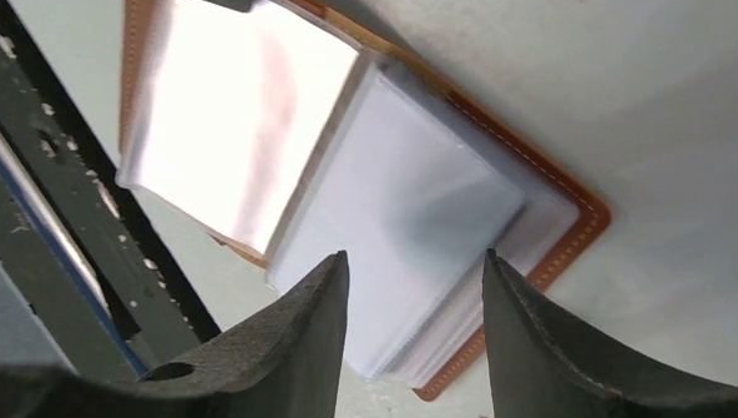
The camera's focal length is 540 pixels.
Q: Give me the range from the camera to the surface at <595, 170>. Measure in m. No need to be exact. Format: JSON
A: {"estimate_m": 0.14}
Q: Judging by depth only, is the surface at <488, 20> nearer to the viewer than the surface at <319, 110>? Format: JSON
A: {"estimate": true}
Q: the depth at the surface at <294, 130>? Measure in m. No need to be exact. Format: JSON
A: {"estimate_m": 0.17}
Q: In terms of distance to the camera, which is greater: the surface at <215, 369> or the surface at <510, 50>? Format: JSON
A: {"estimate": "surface at <510, 50>"}
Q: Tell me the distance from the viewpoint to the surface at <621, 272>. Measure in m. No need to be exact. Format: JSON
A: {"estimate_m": 0.15}
